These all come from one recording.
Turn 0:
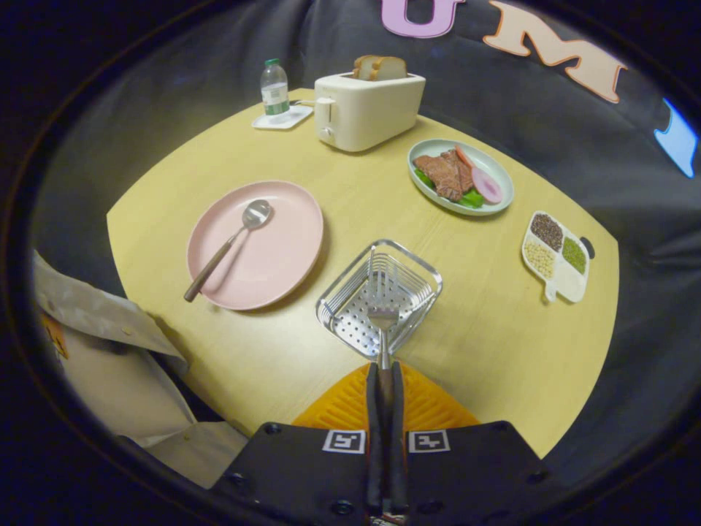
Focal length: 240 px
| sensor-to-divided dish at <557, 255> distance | 29 cm |
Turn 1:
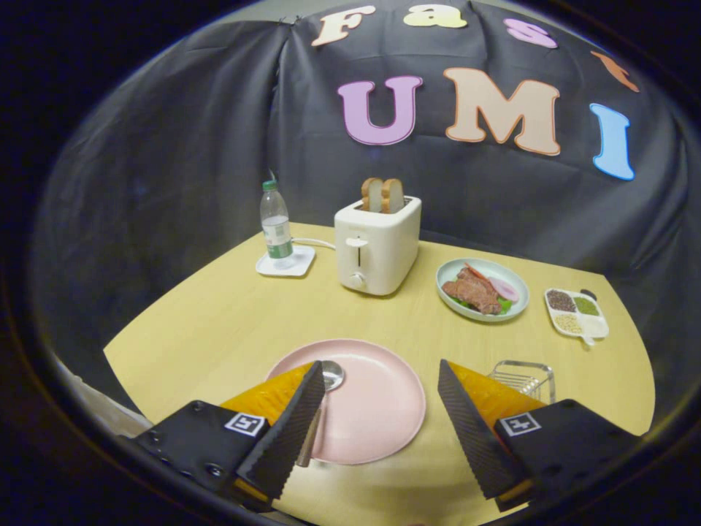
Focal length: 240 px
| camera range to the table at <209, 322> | 42 cm |
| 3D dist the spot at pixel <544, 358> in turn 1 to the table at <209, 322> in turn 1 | 64 cm |
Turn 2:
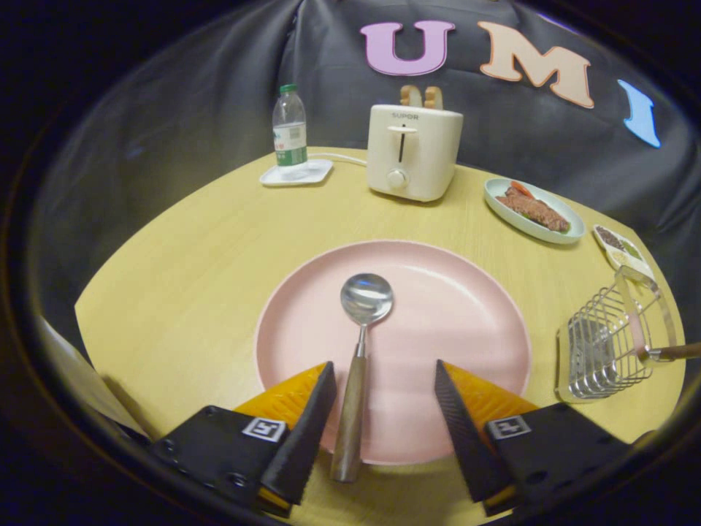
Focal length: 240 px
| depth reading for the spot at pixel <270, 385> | 14 cm |
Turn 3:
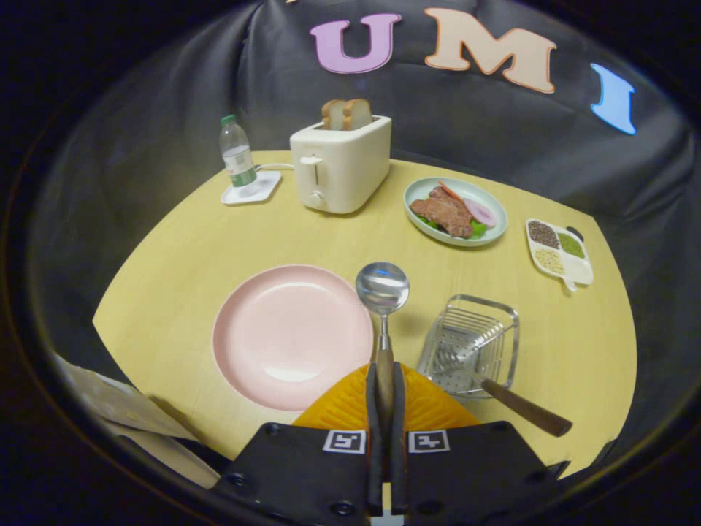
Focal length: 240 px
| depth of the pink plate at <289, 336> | 29 cm |
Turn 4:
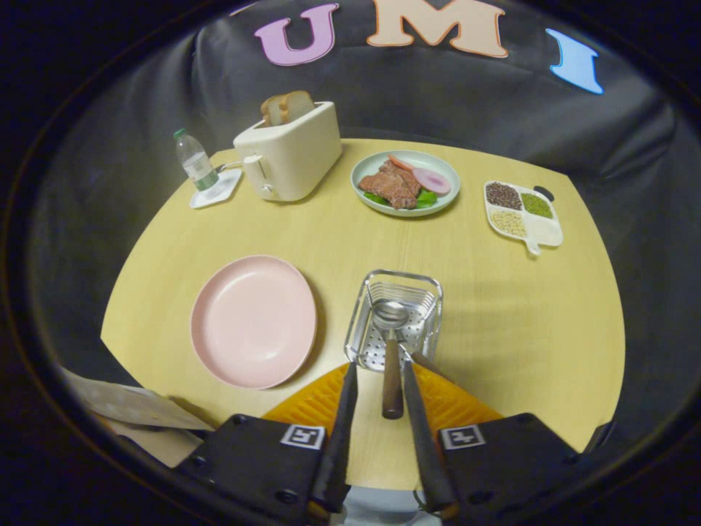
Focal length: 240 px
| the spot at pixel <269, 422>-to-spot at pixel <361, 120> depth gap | 52 cm |
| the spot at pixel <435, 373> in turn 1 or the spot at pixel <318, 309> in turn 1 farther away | the spot at pixel <318, 309> in turn 1 |
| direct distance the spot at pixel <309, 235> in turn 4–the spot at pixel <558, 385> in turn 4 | 50 cm |
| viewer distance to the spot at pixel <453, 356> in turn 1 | 32 cm |
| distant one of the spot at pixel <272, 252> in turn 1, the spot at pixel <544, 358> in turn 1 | the spot at pixel <272, 252> in turn 1 |
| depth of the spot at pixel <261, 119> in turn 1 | 77 cm |
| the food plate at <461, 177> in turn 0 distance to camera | 34 cm |
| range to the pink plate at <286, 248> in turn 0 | 33 cm |
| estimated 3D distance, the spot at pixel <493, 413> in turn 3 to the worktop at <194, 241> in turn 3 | 63 cm |
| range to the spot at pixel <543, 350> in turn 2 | 16 cm |
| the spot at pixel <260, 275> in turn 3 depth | 33 cm |
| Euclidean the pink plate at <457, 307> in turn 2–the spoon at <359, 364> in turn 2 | 11 cm |
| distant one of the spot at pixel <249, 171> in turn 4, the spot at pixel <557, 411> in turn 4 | the spot at pixel <249, 171> in turn 4 |
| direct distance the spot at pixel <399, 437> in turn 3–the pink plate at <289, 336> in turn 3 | 25 cm |
